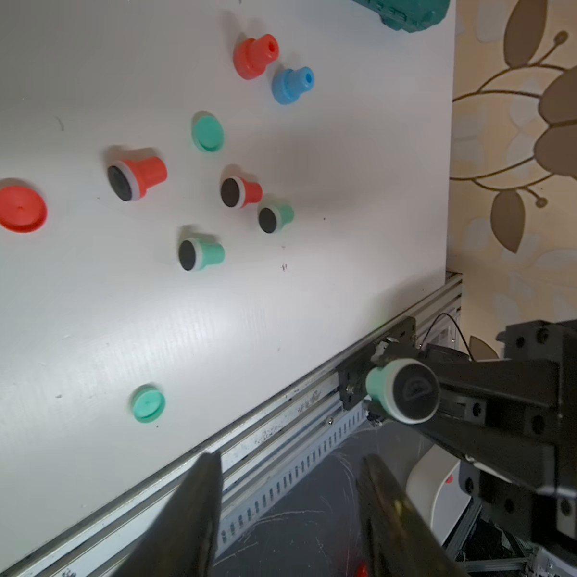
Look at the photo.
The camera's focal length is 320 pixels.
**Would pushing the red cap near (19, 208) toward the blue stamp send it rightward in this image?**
yes

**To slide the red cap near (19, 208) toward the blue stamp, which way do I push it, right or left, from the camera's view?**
right

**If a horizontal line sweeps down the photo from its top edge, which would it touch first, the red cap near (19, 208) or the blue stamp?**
the blue stamp

